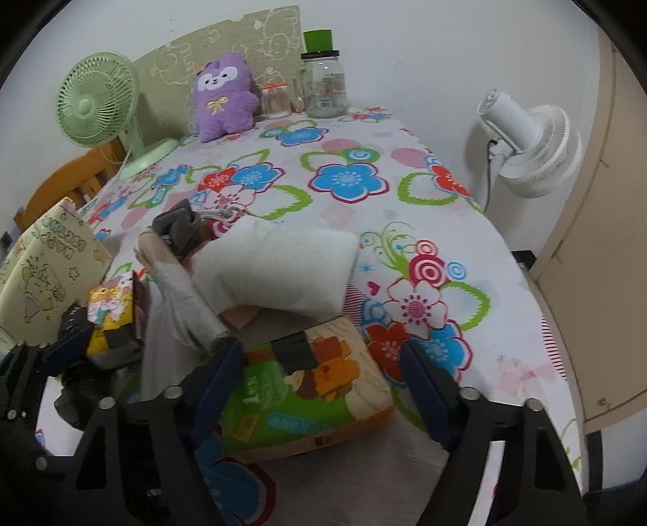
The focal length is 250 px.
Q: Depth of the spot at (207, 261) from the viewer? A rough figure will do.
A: The camera is 13 cm from the spot at (207, 261).
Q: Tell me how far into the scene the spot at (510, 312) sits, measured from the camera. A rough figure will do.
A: Its depth is about 13 cm.
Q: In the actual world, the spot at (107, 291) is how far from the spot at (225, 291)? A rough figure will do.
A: That's roughly 12 cm.
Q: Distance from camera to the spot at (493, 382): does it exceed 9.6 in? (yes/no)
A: no
